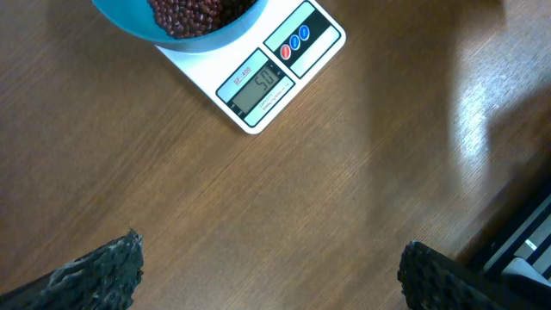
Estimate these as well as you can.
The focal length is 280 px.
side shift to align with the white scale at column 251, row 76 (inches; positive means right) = -1
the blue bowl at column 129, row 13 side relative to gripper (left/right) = left
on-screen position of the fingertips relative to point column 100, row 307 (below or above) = above
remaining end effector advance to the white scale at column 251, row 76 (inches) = 9
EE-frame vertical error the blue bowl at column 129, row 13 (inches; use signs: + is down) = -3
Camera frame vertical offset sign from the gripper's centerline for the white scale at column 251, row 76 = up
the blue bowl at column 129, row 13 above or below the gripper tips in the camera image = above
